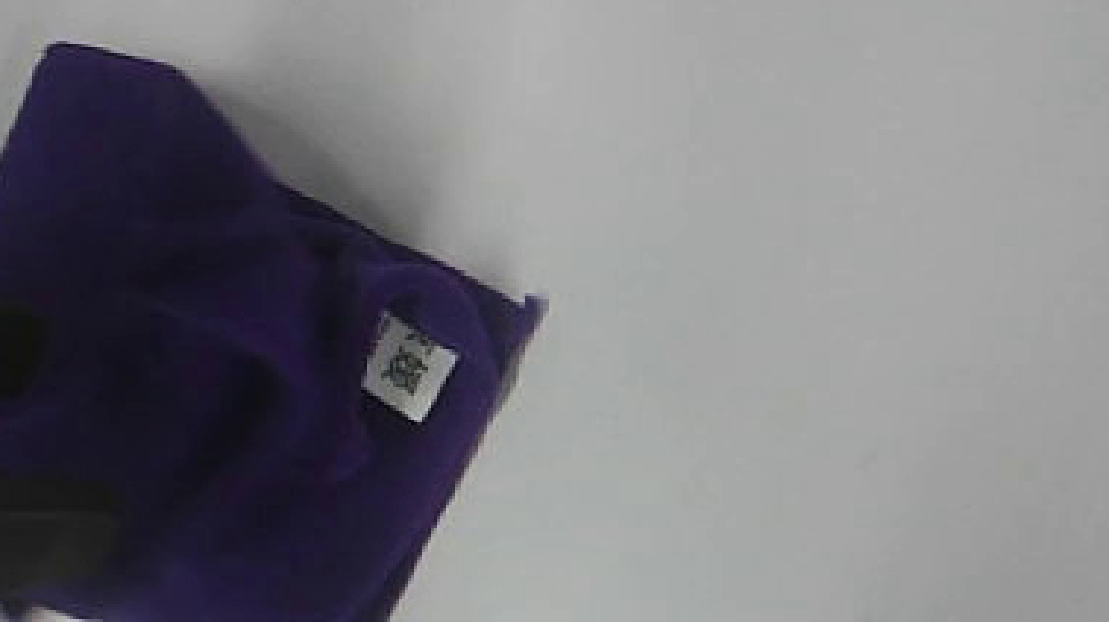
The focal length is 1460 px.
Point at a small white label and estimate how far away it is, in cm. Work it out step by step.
Pixel: (409, 368)
Edge pixels: (373, 350), (439, 389)
Apparent size = √((439 - 373)² + (389 - 350)²) = 77 px
Real size ≈ 2.0 cm
Distance = focal length · real size / apparent size = 1460 · 2.0 / 77 = 37.9 cm
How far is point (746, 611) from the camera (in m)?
0.365
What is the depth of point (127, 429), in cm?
38.6
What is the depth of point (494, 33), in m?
0.394
